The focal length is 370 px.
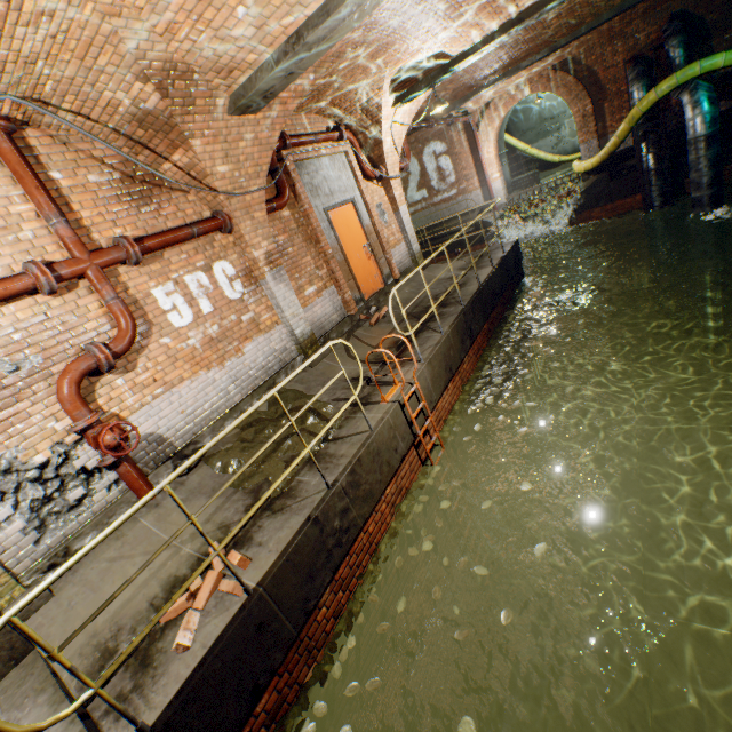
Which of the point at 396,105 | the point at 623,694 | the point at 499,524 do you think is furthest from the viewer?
the point at 396,105

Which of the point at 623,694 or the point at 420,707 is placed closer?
the point at 420,707

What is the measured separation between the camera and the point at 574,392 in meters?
11.3

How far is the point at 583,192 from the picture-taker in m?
13.6

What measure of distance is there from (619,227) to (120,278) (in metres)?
16.0

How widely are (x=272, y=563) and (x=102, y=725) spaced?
4.99 feet

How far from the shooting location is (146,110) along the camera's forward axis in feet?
13.8

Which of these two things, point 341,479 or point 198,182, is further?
point 198,182

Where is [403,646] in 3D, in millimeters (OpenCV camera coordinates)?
(490, 3698, 4820)

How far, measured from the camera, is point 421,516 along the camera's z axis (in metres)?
5.50

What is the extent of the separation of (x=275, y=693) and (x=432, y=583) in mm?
2930

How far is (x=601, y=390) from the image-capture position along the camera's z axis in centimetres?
1127

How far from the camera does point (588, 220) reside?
14.1 m

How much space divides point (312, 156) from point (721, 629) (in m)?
10.9

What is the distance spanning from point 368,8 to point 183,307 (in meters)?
4.21

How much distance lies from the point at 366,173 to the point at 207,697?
31.8 feet

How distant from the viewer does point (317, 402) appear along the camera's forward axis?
558 centimetres

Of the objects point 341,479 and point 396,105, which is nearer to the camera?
point 341,479

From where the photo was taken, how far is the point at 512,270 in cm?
1052

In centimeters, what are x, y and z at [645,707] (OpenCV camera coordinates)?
(398, 486, 521)

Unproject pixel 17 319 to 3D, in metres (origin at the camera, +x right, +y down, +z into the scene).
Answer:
(-3.69, -0.49, 3.88)

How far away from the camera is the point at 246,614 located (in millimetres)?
3088

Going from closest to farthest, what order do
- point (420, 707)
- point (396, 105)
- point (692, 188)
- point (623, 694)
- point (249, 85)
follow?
point (249, 85)
point (420, 707)
point (623, 694)
point (396, 105)
point (692, 188)
